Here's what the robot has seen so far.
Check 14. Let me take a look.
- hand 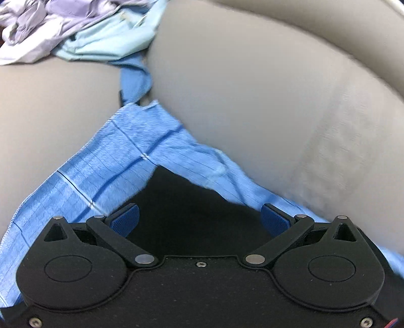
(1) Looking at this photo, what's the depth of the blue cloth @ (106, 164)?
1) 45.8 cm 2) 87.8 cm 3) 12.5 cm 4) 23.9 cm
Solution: 4
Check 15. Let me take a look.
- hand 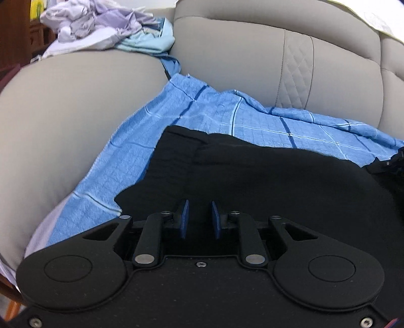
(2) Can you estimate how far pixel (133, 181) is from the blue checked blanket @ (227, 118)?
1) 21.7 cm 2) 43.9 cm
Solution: 1
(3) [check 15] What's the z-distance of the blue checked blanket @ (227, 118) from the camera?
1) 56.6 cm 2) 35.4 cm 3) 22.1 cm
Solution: 2
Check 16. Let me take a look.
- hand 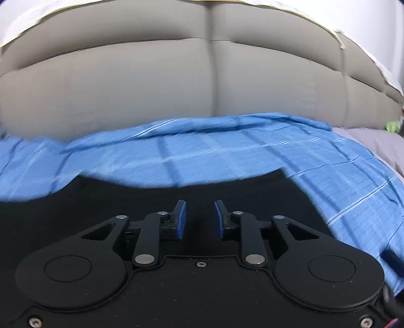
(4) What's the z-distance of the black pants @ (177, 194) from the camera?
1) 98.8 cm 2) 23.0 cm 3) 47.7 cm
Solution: 2
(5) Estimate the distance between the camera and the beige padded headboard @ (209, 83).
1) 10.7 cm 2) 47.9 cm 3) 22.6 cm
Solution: 2
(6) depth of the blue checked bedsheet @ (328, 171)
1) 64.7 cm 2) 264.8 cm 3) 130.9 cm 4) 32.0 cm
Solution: 4
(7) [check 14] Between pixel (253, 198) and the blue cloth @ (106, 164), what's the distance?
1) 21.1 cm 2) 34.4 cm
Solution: 1
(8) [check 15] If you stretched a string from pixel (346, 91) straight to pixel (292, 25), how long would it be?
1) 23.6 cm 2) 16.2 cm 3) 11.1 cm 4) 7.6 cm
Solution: 1
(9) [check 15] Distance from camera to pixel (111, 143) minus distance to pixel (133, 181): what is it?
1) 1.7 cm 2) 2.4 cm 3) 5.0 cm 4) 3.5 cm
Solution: 3
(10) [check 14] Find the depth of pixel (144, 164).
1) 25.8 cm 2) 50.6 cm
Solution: 1
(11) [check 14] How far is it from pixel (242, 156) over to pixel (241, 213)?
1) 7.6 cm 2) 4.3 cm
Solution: 1
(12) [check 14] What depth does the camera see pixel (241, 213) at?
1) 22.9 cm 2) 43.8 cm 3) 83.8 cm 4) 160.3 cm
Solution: 1
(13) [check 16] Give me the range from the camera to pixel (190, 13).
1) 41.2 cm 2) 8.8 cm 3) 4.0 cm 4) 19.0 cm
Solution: 1
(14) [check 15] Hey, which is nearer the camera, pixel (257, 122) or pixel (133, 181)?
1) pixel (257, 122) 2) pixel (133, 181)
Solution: 2
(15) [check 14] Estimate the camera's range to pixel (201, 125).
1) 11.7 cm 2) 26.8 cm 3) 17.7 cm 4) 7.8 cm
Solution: 2
